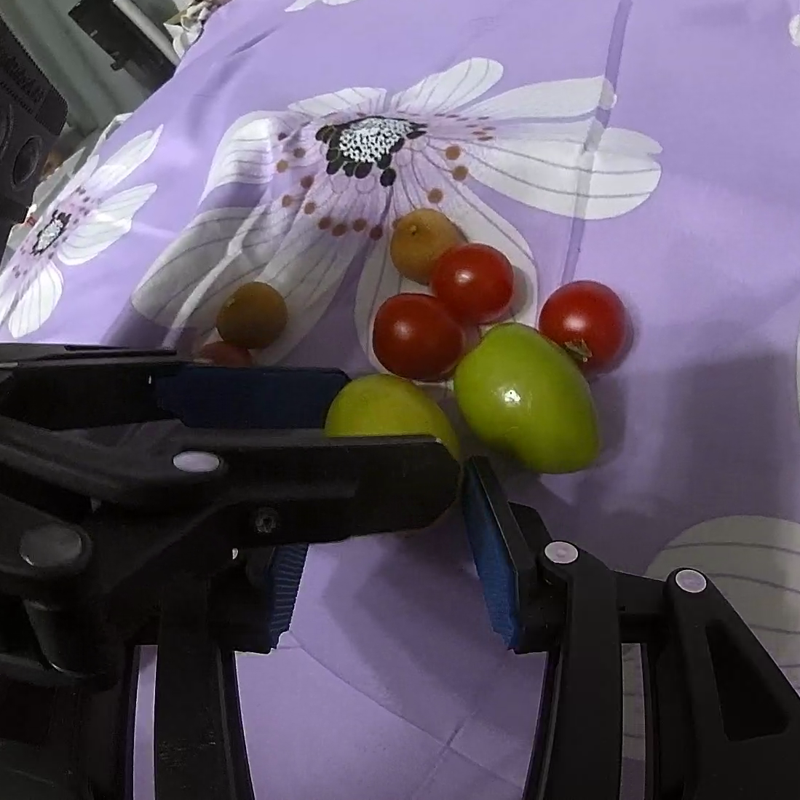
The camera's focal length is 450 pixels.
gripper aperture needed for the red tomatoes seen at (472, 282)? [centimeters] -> Roughly 2.8 centimeters.
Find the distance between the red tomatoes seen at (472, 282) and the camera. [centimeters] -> Depth: 13.9 centimeters.
